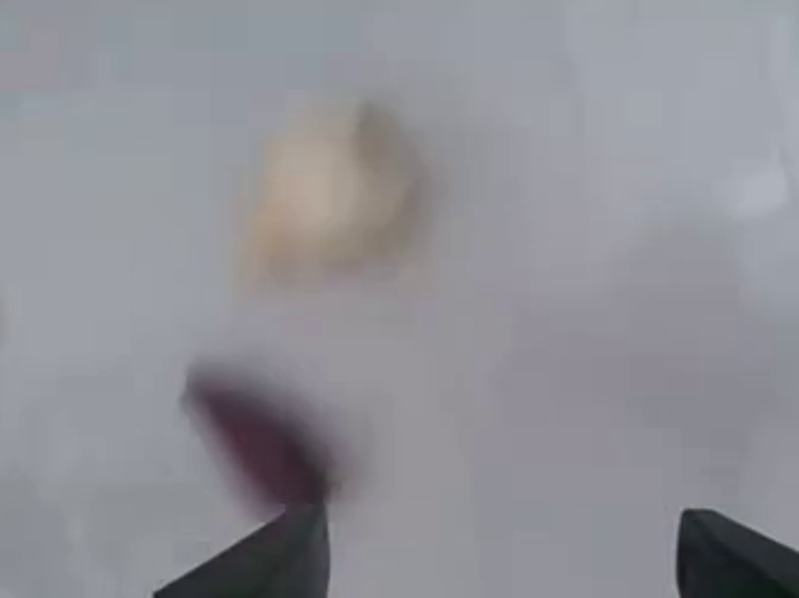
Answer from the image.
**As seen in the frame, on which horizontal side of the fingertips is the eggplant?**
left

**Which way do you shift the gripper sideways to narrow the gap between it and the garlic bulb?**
left

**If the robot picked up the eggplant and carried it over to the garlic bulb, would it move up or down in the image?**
up

